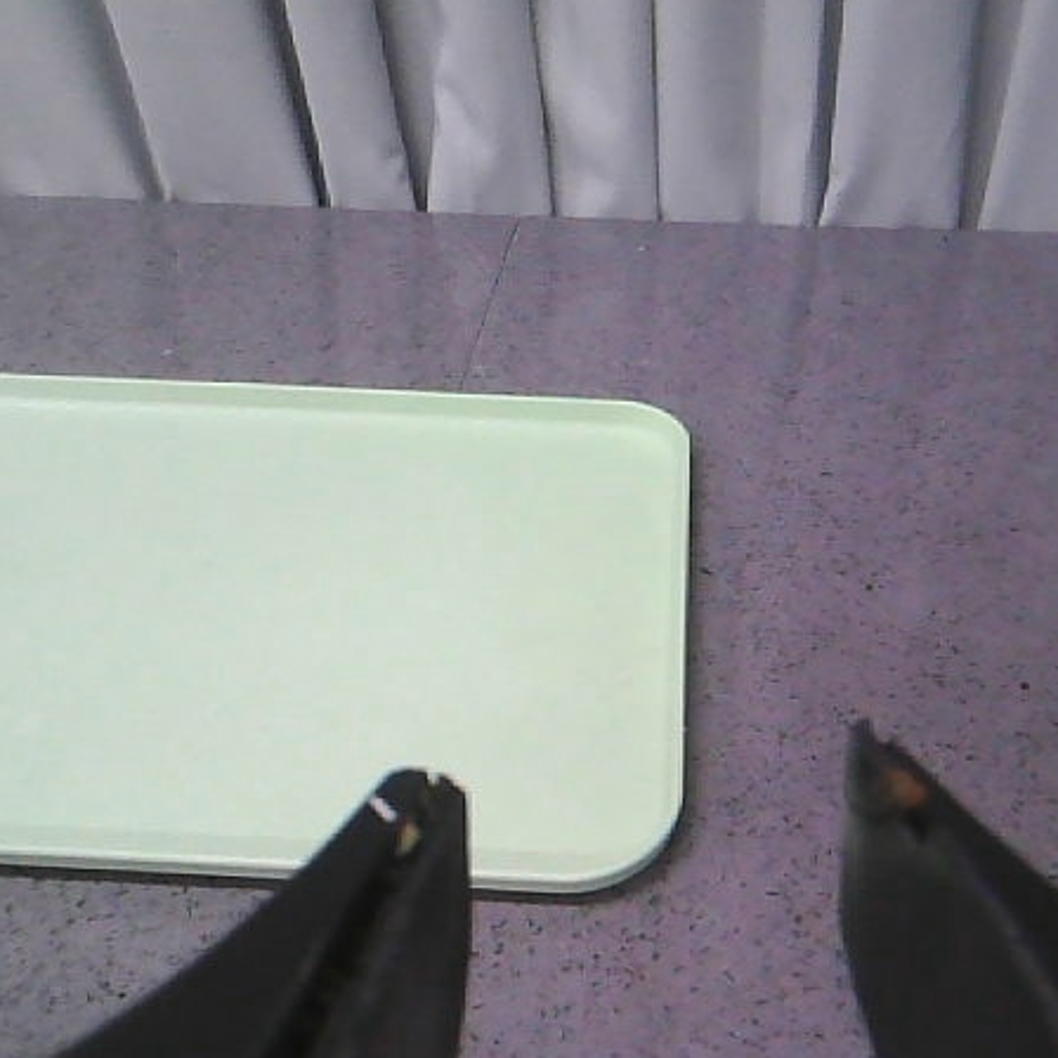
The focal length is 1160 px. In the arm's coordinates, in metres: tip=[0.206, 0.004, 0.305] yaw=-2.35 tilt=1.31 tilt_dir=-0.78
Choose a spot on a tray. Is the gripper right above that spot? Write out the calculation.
Tray: at (178, 610)
Where the gripper would land: below the image
Error right in the image: about -0.174 m
Error up in the image: about 0.256 m
Image right, in the arm's axes = (cos(yaw), sin(yaw)) = (cos(-2.35), sin(-2.35)) = (-0.703, -0.711)
Image up, in the arm's axes = (-sin(yaw), cos(yaw)) = (0.711, -0.703)
Move = error right * image right + error up * image up = -0.174 * (-0.703, -0.711) + 0.256 * (0.711, -0.703) = (0.304, -0.056) m
Goal = tip + move = (0.206, 0.004) + (0.304, -0.056) = (0.510, -0.052) m
Distance to move = sqrt(0.304^2 + (-0.056)^2) = 0.309 m
Lined up (within 0.02 m)? 0.309 >= 0.02, so no
